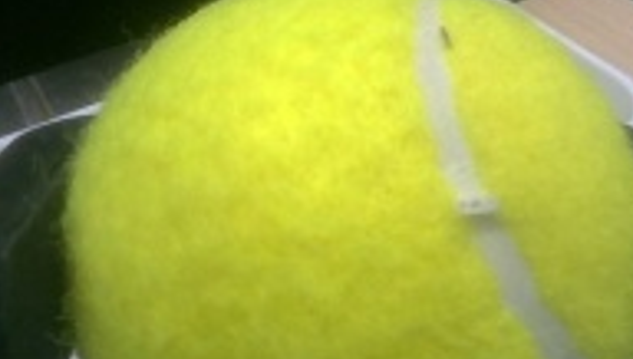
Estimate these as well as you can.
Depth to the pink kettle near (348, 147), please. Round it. I don't see a pink kettle.
Give the pixel coordinates of the yellow tennis ball. (357, 248)
